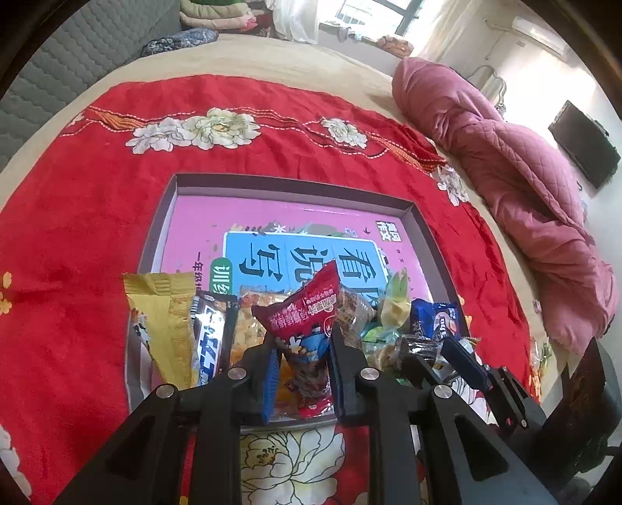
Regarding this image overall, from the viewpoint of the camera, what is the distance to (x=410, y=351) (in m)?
0.164

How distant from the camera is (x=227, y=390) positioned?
0.068 m

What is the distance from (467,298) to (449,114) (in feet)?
1.985

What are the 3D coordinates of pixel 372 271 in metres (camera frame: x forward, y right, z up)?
(0.250, 0.071, -0.006)

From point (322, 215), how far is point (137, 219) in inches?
8.08

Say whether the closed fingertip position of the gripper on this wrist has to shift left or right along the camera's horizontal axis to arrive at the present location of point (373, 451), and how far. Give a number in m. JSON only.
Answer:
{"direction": "right", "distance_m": 0.018}

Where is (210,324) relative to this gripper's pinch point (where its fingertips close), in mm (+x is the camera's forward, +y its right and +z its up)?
(27, -68, -7)

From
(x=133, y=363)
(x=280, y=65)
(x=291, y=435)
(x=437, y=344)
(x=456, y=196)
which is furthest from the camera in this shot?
(x=280, y=65)

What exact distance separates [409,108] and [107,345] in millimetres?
881

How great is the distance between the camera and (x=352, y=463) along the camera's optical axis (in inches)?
5.67

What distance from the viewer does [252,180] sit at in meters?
0.239

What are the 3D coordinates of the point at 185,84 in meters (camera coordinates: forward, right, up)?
(0.349, -0.254, 0.382)

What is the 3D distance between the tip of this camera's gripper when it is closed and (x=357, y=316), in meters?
0.065

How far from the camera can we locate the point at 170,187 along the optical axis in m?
0.201

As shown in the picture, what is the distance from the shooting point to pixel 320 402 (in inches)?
5.09

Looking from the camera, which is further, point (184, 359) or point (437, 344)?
point (437, 344)

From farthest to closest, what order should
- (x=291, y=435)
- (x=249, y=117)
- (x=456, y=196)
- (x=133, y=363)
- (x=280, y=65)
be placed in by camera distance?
(x=280, y=65)
(x=456, y=196)
(x=249, y=117)
(x=291, y=435)
(x=133, y=363)

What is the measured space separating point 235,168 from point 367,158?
226mm

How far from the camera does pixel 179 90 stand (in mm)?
336

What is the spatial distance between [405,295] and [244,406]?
6.87 inches

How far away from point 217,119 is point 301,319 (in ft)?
1.209

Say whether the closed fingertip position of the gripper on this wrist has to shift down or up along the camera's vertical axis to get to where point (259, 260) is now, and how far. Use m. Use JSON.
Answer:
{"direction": "up", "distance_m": 0.040}

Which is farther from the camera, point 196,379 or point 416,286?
point 416,286

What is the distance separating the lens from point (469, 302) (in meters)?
0.285

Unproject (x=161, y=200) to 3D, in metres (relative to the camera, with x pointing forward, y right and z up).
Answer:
(0.186, -0.132, 0.060)

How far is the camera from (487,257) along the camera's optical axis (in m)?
0.365
